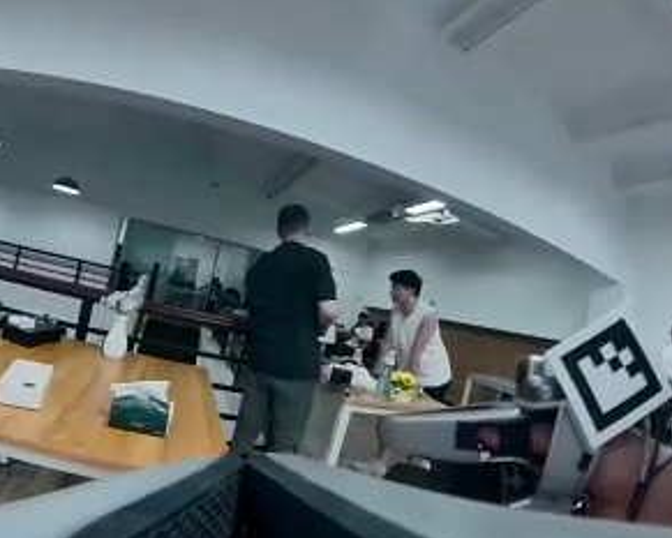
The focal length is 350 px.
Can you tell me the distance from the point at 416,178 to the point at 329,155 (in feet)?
2.021

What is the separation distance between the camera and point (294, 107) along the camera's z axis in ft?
6.718

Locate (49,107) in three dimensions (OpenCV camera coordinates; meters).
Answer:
(-4.282, -2.654, 3.988)

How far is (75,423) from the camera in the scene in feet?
2.216

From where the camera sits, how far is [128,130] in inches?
190.03

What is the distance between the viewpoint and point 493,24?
2.271m

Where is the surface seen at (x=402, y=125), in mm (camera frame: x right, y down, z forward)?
(484, -981, 2378)

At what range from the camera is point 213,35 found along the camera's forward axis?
1855mm

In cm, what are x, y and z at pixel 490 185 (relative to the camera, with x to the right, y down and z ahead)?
(120.4, -63.6, 268.3)

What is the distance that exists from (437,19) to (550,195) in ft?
5.726

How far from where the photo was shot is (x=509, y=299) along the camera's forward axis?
5.187 metres

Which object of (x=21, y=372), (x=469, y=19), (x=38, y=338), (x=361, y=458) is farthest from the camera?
(x=361, y=458)

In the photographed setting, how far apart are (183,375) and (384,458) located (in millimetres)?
1862

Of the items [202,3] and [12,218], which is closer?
[202,3]

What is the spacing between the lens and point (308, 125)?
6.812ft

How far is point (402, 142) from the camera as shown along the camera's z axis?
7.753 feet

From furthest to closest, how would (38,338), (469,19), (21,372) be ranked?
(469,19)
(38,338)
(21,372)

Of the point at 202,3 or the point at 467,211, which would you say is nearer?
the point at 202,3

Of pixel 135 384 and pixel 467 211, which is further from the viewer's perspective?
pixel 467 211

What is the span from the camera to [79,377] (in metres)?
0.956

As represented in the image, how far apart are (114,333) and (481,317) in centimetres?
532.8

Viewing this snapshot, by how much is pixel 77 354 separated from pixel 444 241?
626.0cm

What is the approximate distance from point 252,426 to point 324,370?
0.554 meters
